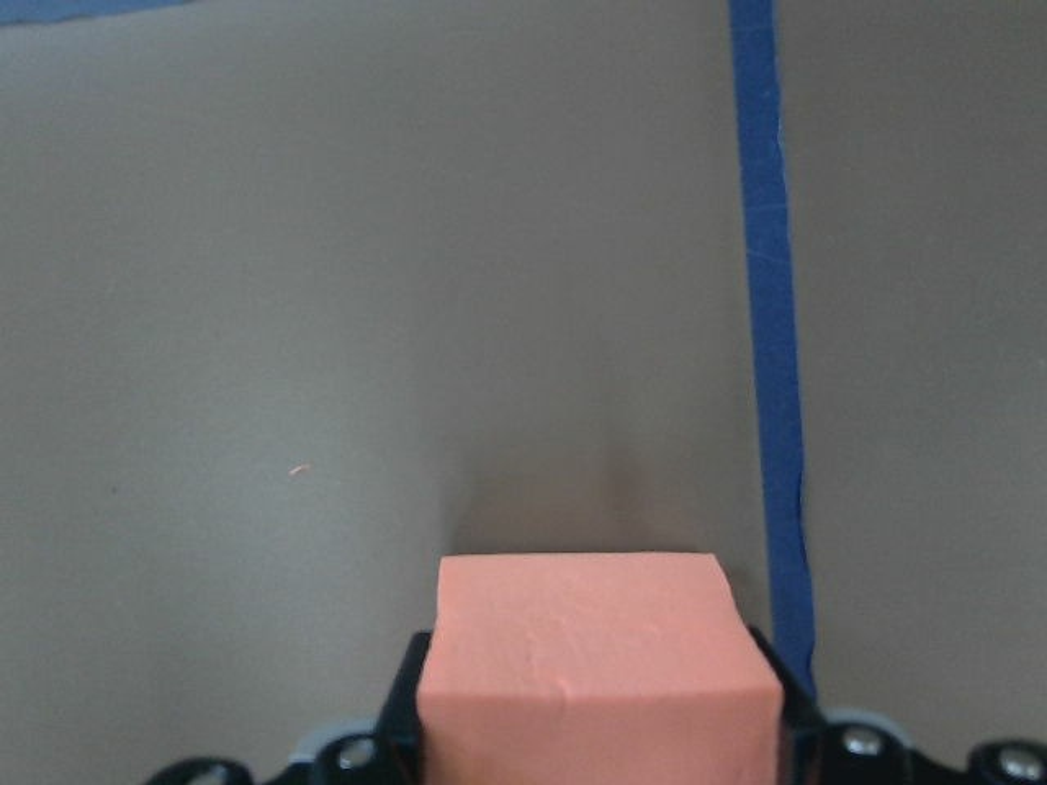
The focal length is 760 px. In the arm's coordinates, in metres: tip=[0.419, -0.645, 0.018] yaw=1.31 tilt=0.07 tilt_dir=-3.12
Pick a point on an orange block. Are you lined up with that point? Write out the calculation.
Orange block: at (583, 669)
Spot straight below the gripper: (583, 668)
Error right in the image ≈ 0.000 m
Error up in the image ≈ 0.013 m
Image right, in the arm's axes = (cos(yaw), sin(yaw)) = (cos(1.31), sin(1.31)) = (0.258, 0.966)
Image up, in the arm's axes = (-sin(yaw), cos(yaw)) = (-0.966, 0.258)
Move = error right * image right + error up * image up = 0.000 * (0.258, 0.966) + 0.013 * (-0.966, 0.258) = (-0.013, 0.003) m
Target = tip + move = (0.419, -0.645) + (-0.013, 0.003) = (0.406, -0.642) m
Distance to move = sqrt((-0.013)^2 + 0.003^2) = 0.013 m
Lined up (within 0.02 m)? 0.013 < 0.02, so yes
